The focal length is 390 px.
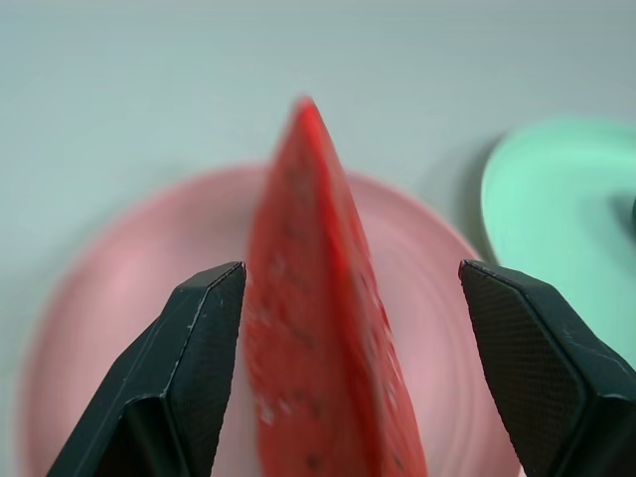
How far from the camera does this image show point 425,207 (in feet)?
0.668

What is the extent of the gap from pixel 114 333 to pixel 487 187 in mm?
206

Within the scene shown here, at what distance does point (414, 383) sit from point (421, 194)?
0.355ft

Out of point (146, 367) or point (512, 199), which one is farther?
point (512, 199)

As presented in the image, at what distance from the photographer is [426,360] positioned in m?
0.176

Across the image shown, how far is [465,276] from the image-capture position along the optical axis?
0.099 meters

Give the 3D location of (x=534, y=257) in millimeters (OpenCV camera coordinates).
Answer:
(117, 10, 211)

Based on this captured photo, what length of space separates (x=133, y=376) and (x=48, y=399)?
0.366ft

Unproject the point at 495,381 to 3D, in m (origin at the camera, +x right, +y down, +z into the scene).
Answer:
(0.039, 0.031, 0.085)

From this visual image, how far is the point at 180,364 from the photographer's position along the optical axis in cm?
6.3

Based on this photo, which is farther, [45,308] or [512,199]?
[512,199]

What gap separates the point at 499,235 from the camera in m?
0.215

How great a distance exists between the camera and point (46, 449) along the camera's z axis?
0.434 ft

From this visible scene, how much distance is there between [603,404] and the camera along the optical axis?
2.24 inches

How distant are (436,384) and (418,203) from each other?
0.090 meters

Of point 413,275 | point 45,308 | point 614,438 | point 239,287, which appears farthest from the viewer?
point 413,275

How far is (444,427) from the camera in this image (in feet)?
0.523

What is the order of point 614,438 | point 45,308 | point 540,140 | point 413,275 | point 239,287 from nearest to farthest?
point 614,438 < point 239,287 < point 45,308 < point 413,275 < point 540,140

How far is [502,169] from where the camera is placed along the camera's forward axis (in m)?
0.239

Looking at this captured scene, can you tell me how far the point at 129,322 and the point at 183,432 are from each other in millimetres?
124

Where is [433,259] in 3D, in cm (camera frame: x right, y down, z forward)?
(5.8, 1.0, 19.8)

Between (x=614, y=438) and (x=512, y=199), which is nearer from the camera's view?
(x=614, y=438)

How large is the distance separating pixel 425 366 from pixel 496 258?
70mm
